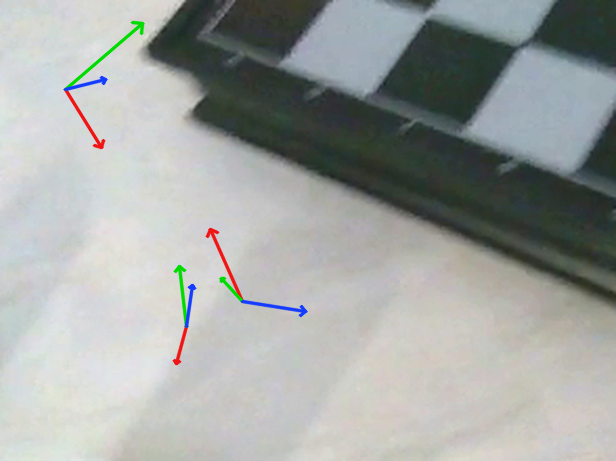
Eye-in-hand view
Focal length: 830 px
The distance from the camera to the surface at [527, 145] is 262 mm.
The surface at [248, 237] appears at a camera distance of 332 mm.
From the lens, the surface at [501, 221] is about 258 mm away.
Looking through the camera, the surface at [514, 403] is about 261 mm away.
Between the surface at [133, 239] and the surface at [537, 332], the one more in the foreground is the surface at [537, 332].
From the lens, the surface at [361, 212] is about 320 mm away.
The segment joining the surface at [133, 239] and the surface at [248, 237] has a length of 51 mm.
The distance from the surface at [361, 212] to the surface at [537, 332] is 85 mm.
